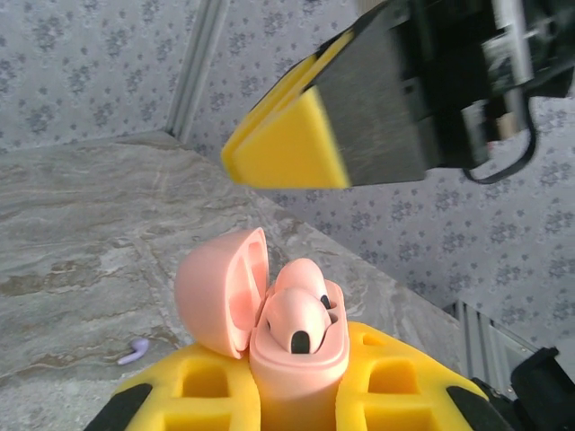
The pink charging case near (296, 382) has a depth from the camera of 6.3 cm.
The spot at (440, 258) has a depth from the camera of 70.6 cm.
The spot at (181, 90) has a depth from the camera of 78.2 cm.
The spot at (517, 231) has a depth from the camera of 63.8 cm.
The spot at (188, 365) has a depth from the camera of 6.9 cm.
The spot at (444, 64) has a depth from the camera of 12.6 cm.
